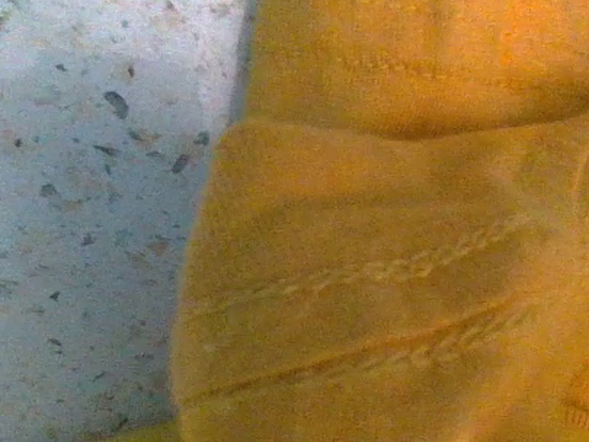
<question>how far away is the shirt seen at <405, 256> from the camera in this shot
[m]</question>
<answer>It's 0.066 m away.</answer>
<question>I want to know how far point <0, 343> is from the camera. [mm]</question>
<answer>It's roughly 82 mm from the lens.</answer>
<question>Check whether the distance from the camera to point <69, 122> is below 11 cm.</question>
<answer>Yes.</answer>
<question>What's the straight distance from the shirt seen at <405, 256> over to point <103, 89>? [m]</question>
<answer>It comes to 0.047 m.</answer>
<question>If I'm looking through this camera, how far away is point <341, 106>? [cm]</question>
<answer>Approximately 8.5 cm.</answer>
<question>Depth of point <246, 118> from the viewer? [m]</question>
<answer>Close to 0.080 m.</answer>
